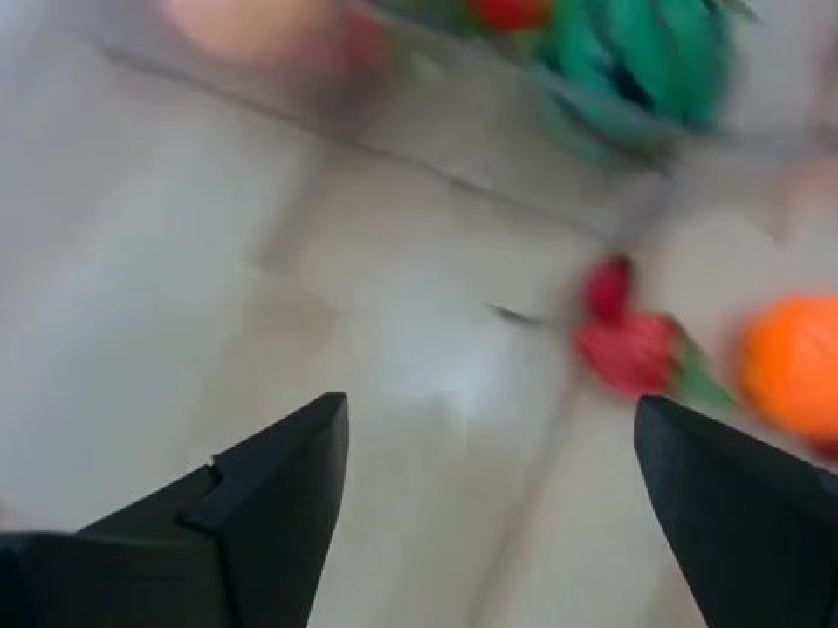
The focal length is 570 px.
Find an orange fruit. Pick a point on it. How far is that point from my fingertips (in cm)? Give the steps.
Where the fingertips would meet: at (495, 419), depth ≈ 11.0 cm
Orange fruit: at (824, 354), depth ≈ 18.6 cm
Ahead = object depth - fingertip depth = 18.6 - 11.0 = 7.6 cm
Right of the fingertips ≈ 11.7 cm
Down from the fingertips ≈ -0.7 cm
Distance = sqrt(ahead^2 + right^2 + down^2) = sqrt(7.6^2 + 11.7^2 + (-0.7)^2) = 14.0 cm
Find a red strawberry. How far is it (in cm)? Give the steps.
Pixel: (625, 348)
Edge pixels: (578, 354), (673, 354)
Size in pixels = 673 - 578 = 95 px
Real size ≈ 3.1 cm
Distance = focal length * real size / size in pixels = 570 * 3.1 / 95 = 18.6 cm
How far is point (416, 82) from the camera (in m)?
0.202
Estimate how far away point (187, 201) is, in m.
0.181
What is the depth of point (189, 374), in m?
0.174
